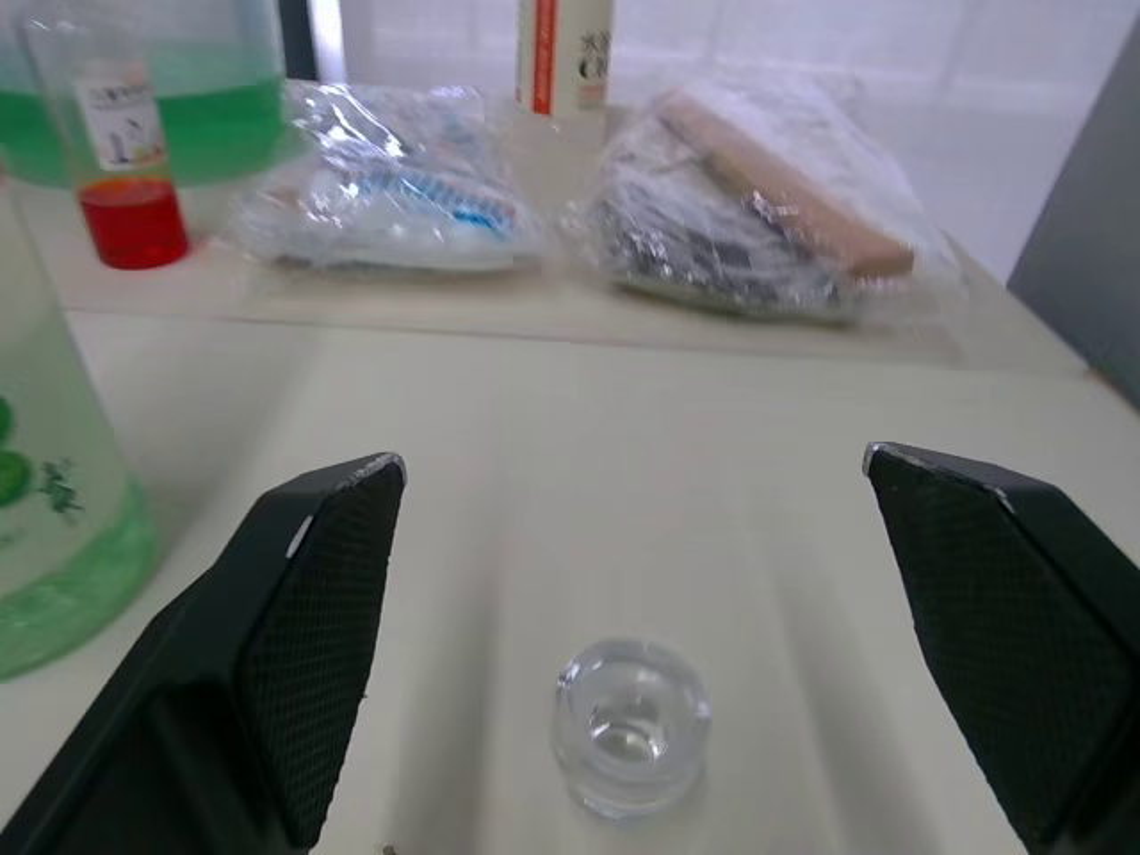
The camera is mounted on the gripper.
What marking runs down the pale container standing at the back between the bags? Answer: It has a vertical red stripe.
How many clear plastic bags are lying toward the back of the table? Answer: There are two clear plastic bags.
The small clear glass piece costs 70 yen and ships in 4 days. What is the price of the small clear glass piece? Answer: 70 yen
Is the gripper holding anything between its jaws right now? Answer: No, the jaws are open and not gripping anything.
How wide is the thing at pixel (631, 725), so I know how far to open the claw, in cm? Answer: around 3.3 cm
